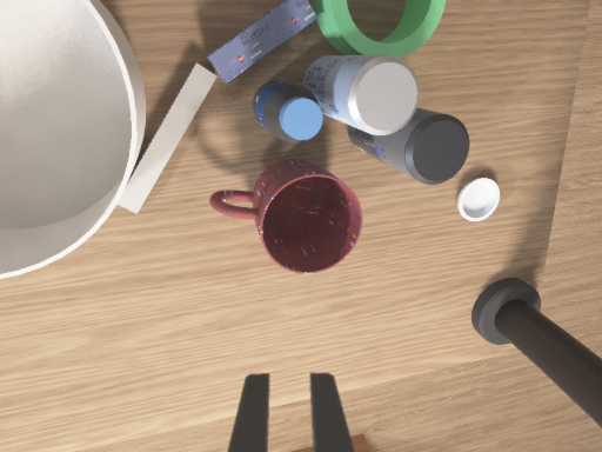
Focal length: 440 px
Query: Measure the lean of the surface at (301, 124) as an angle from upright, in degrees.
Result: 90
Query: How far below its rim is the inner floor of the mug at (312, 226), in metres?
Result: 0.084
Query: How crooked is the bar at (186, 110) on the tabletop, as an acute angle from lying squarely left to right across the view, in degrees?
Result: 56
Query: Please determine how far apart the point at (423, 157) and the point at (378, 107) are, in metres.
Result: 0.053
